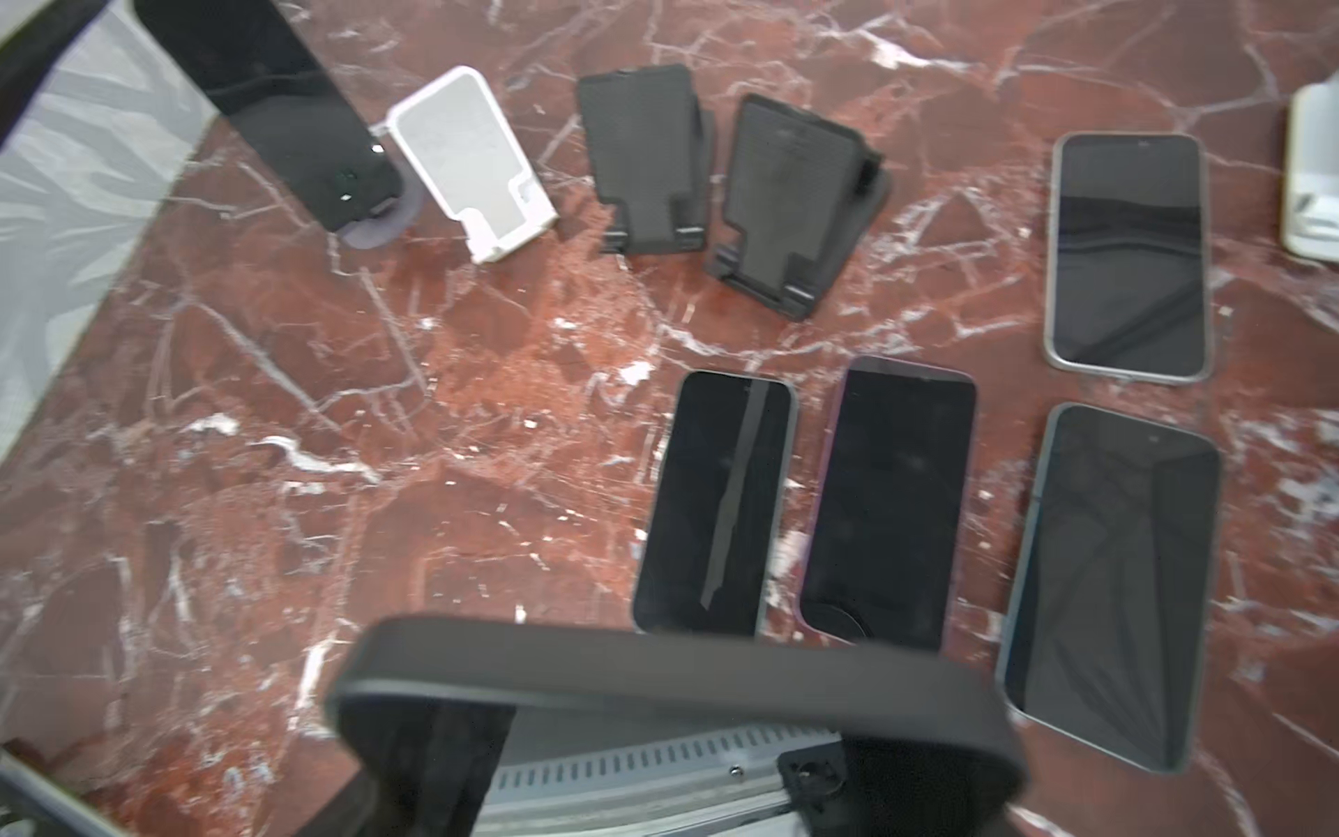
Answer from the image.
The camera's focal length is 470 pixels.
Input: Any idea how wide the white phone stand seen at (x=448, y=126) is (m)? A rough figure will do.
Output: Maybe 0.07 m.
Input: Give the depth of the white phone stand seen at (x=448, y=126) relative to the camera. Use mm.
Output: Somewhere near 304 mm.
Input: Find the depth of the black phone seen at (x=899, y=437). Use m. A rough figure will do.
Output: Somewhere near 0.26 m.
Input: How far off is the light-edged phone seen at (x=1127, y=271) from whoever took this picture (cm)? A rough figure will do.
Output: Roughly 26 cm.
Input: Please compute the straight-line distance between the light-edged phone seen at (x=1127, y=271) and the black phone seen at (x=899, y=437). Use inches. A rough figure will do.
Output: About 6 in apart.
